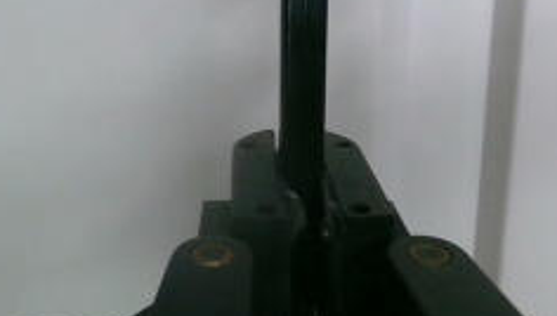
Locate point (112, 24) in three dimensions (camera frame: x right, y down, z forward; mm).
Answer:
(-57, -45, 169)

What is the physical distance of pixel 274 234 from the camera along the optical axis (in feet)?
0.260

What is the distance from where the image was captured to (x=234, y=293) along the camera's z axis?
2.58 inches

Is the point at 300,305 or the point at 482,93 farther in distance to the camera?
the point at 482,93

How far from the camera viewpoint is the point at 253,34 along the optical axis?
0.577 ft

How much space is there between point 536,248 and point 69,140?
0.593ft

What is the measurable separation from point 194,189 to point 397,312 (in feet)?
0.403

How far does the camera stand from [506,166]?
0.198 meters

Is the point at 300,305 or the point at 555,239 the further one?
the point at 555,239

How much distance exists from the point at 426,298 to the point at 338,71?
0.410 ft

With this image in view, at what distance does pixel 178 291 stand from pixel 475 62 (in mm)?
158

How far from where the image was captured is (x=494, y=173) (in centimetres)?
19.8

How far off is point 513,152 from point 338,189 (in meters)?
0.135

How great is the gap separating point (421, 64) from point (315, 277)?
0.391ft

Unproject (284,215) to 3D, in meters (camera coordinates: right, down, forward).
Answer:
(0.001, 0.009, 0.079)

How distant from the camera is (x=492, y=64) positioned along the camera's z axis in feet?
0.623

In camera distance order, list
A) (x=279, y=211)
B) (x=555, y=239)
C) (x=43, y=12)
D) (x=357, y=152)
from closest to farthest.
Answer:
(x=279, y=211) → (x=357, y=152) → (x=43, y=12) → (x=555, y=239)

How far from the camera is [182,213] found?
0.186 meters

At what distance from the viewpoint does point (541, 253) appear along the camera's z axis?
0.207 metres

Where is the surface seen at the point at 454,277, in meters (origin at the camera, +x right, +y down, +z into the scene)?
(0.024, 0.016, 0.071)

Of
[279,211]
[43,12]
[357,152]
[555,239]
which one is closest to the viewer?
[279,211]

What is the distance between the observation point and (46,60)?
16.9cm

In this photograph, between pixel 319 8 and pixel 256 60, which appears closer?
pixel 319 8
